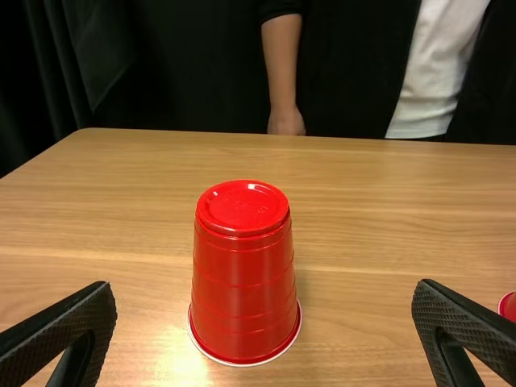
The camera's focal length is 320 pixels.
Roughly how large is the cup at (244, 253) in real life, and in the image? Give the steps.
Physical size: about 13.5 cm
Edge pixels: (244, 181), (244, 366)
Size in pixels = 366 - 181 = 185 px
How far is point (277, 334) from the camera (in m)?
0.225
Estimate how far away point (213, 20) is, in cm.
57.7
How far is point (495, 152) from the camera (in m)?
0.566
